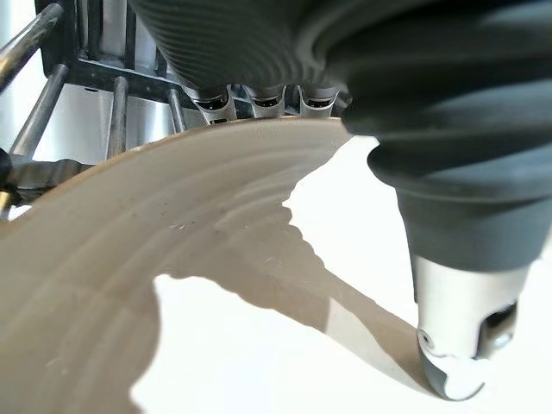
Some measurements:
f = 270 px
Q1. Find the depth of pixel x=28, y=228. Give it in metres. Leave out the unit.
A1. 0.074

Q2. From the camera, how far is pixel x=450, y=127, in metres? Leave out the unit.
A2. 0.049

Q3. Can you estimate how far pixel x=517, y=343 is from pixel x=451, y=365, in metres? Leave out the unit.
A3. 0.067

Q4. Determine whether pixel x=190, y=260 is positioned at a distance of less than 0.2 m from the camera. (yes/no)
A4. yes

Q5. Looking at this photo, what's the depth of pixel x=27, y=227, in metres? Leave out the unit.
A5. 0.074

Q6. Could you work out the distance between pixel x=196, y=254 and pixel x=190, y=260, in metres? Leave out the unit.
A6. 0.003

Q7. Taking depth into account, what's the distance between pixel x=28, y=228 and pixel x=450, y=127, in metres? Leave out the unit.
A7. 0.105

